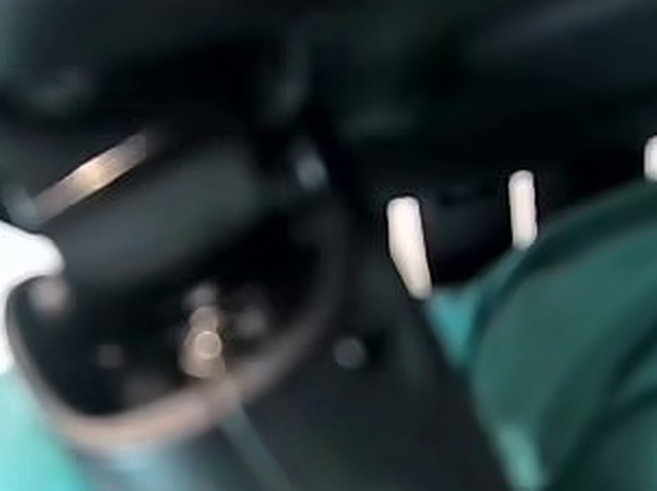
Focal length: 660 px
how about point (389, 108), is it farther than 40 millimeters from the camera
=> Yes
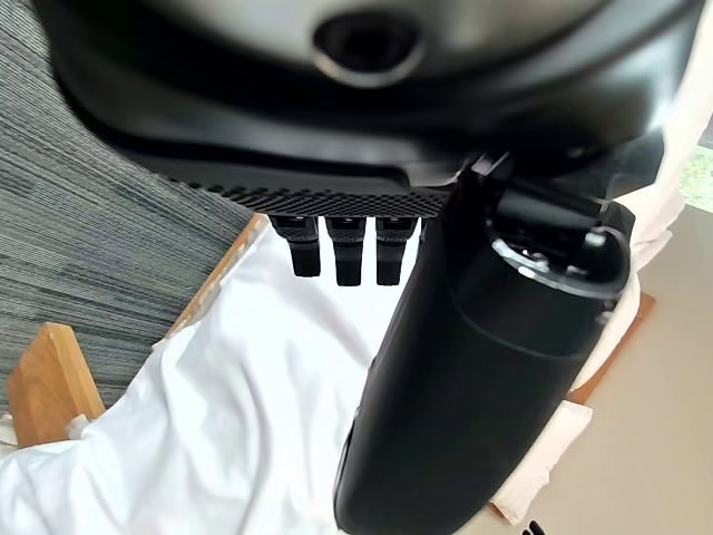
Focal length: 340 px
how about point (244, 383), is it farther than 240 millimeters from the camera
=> Yes
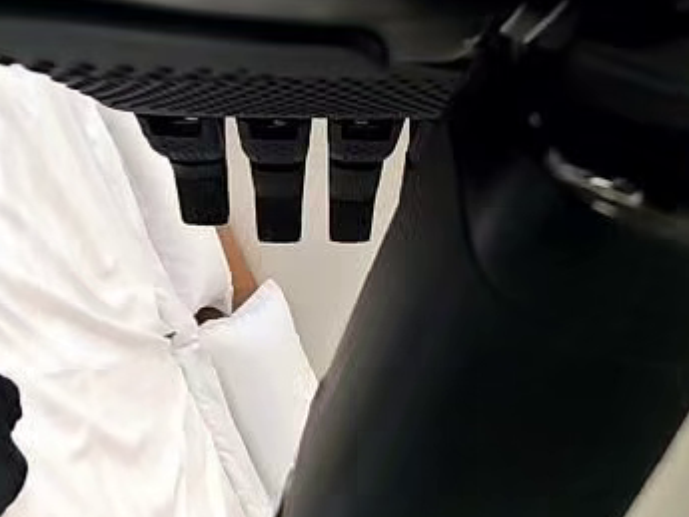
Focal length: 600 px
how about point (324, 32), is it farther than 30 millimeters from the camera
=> Yes
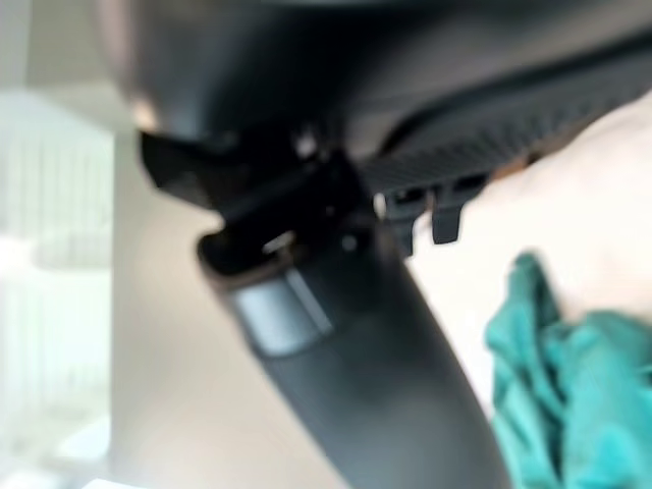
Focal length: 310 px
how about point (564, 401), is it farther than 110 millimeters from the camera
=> Yes
